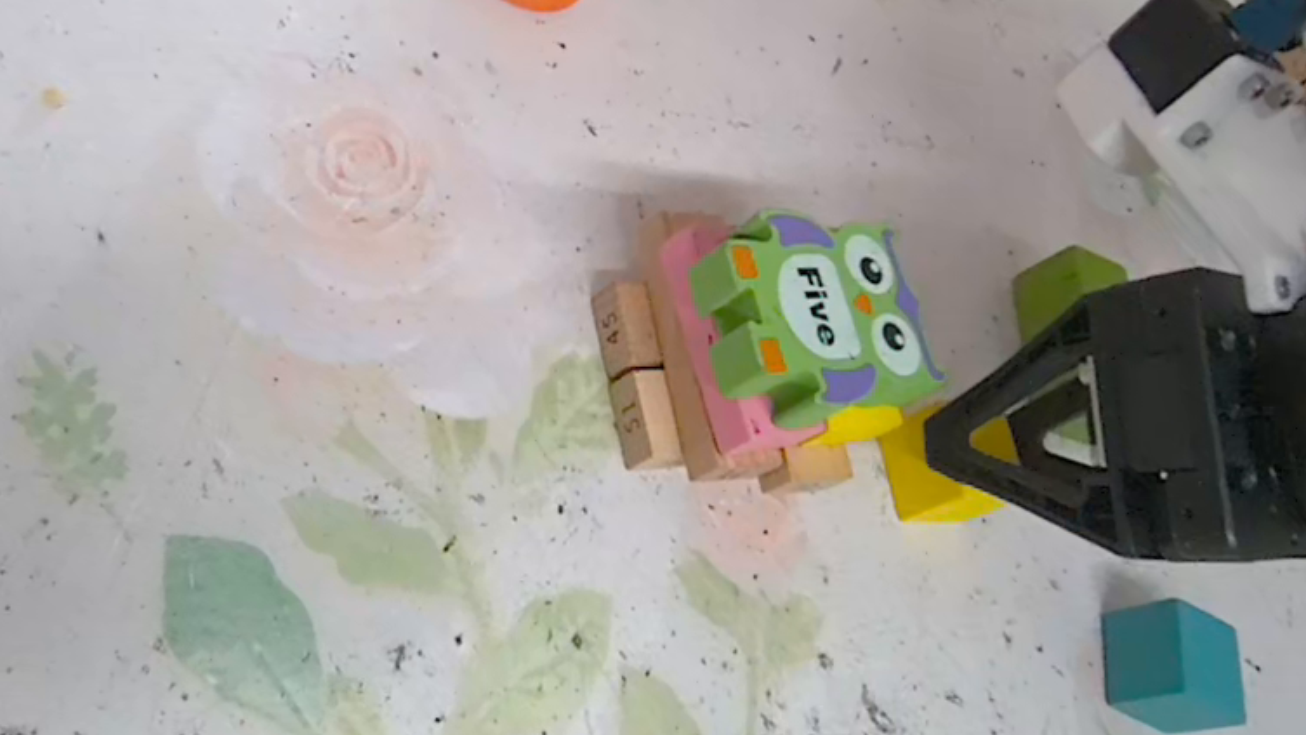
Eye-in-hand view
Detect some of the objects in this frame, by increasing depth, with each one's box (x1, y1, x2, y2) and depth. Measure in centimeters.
green owl toy: [689, 214, 945, 445], 31.8 cm
wooden block: [610, 368, 683, 471], 34.1 cm
wooden block: [592, 280, 665, 381], 34.8 cm
teal cube: [1101, 599, 1245, 733], 38.3 cm

